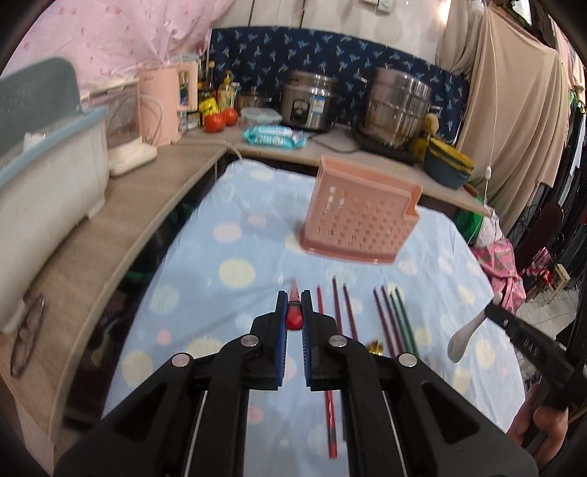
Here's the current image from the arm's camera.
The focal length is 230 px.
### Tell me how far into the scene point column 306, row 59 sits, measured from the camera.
87.3 cm

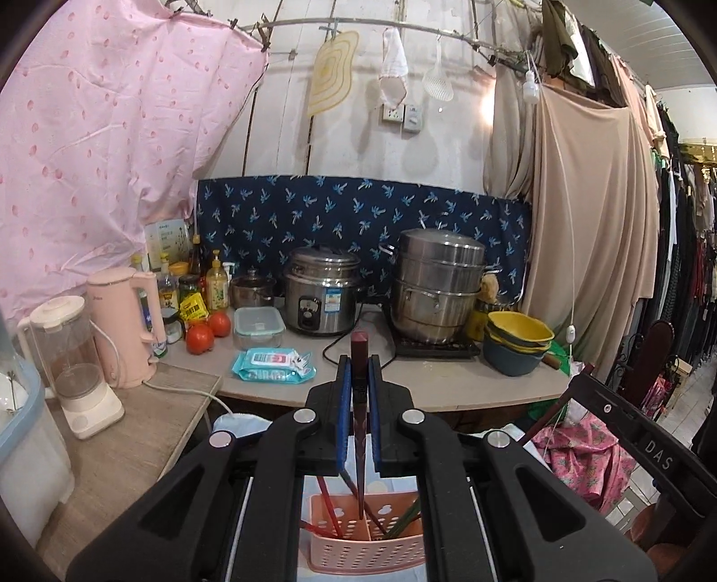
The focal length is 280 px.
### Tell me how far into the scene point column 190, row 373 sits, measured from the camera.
53.8 cm

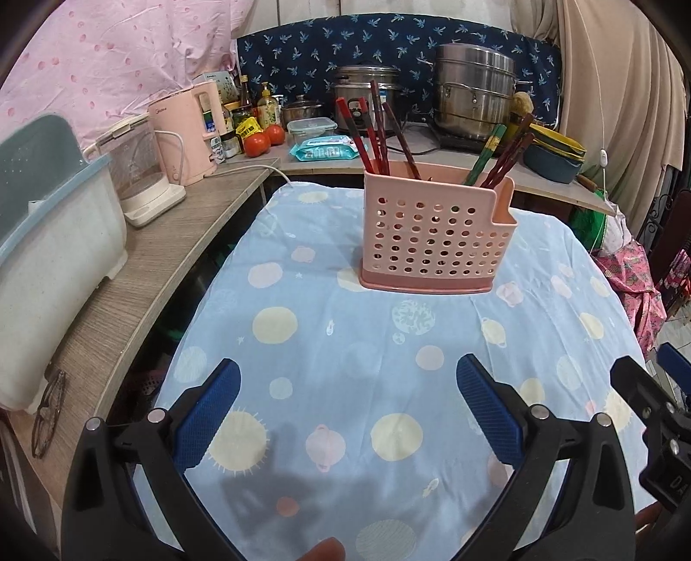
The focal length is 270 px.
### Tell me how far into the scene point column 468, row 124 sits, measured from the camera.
65.3 cm

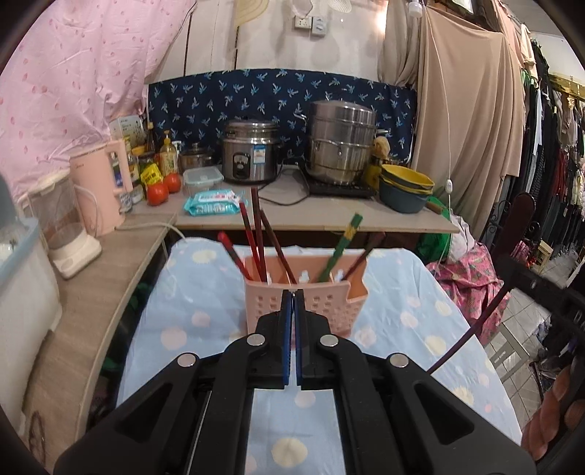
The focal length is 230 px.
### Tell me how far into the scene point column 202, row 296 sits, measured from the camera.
40.6 cm

